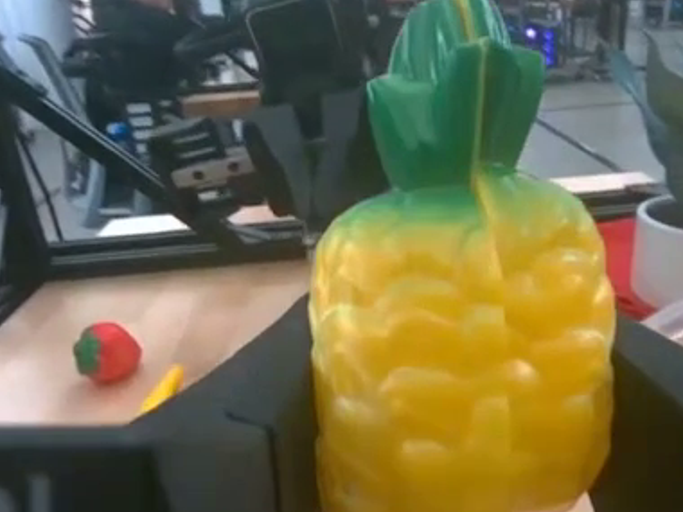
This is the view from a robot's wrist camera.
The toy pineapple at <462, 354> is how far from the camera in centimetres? 7.1
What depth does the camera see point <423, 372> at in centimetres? 7.1
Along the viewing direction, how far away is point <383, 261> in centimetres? 7.6
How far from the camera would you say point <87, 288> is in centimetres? 63.6
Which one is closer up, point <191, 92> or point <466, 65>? point <466, 65>
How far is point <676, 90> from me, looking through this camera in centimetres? 39.4
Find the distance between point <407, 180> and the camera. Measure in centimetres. 8.5
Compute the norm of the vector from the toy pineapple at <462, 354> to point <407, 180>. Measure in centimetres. 2.7
